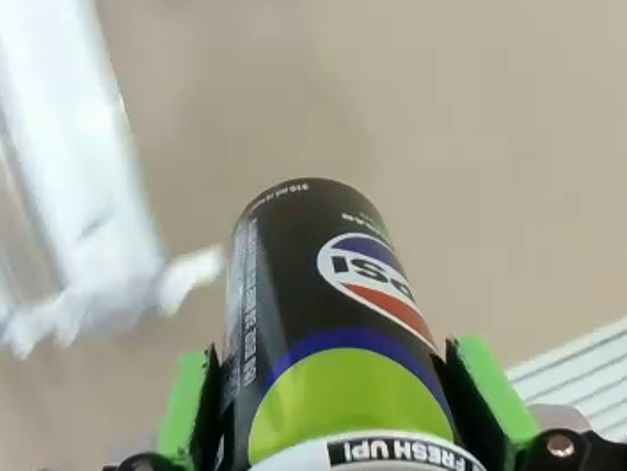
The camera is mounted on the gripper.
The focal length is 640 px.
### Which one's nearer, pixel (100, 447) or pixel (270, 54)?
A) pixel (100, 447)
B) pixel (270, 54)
B) pixel (270, 54)

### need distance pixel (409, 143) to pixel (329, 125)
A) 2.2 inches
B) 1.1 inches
A) 2.2 inches

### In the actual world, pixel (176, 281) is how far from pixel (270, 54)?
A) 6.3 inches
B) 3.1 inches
A) 6.3 inches

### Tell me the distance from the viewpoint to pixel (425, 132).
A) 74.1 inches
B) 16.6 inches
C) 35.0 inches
B) 16.6 inches

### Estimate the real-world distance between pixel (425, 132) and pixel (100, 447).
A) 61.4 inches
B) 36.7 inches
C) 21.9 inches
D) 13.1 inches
D) 13.1 inches

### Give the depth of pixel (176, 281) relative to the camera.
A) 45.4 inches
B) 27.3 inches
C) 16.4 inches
C) 16.4 inches

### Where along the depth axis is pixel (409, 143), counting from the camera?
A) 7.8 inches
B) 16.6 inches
B) 16.6 inches

